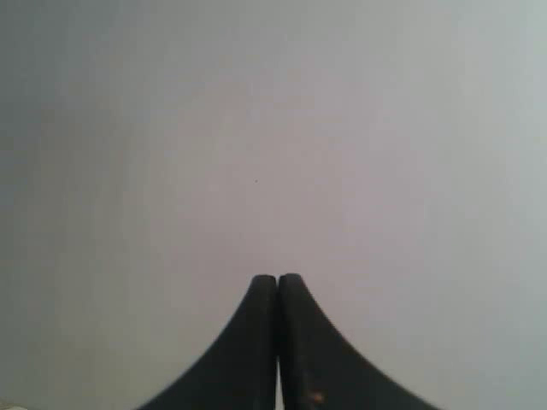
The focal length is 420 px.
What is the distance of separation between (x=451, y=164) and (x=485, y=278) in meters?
0.203

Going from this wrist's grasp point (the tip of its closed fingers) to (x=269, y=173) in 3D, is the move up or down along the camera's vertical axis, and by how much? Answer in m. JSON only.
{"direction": "up", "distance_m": 0.062}

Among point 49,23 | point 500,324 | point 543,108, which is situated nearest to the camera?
point 543,108

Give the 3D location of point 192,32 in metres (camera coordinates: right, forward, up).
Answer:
(-0.144, 0.767, 0.283)

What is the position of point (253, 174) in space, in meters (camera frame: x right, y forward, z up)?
(-0.035, 0.775, 0.027)

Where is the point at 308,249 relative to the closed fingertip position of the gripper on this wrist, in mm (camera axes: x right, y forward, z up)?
(64, 652, -77)

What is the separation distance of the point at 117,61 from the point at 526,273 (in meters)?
0.815

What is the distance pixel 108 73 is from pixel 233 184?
315mm

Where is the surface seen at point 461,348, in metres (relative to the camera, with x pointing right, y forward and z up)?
(0.331, 0.742, -0.279)

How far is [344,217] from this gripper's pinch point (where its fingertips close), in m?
0.647

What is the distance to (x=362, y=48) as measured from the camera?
715 millimetres

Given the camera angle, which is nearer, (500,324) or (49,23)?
(500,324)

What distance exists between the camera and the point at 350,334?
2.532 feet

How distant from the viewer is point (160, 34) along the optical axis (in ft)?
2.549

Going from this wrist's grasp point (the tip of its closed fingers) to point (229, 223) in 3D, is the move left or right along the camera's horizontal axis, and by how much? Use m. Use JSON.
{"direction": "left", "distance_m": 0.082}

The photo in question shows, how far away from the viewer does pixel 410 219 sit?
733mm

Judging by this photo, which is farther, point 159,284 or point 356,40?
point 159,284

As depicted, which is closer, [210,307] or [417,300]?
[417,300]

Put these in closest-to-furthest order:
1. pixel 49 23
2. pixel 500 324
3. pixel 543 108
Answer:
pixel 543 108
pixel 500 324
pixel 49 23

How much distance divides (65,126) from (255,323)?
848 mm

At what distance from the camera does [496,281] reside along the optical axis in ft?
2.367

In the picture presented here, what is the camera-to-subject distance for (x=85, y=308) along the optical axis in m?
0.857

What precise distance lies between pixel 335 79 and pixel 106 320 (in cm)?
64.5

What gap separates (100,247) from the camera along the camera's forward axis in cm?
83.6

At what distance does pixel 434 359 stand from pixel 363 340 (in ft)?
0.409

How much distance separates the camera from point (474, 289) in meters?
0.729

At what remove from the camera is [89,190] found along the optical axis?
32.50 inches
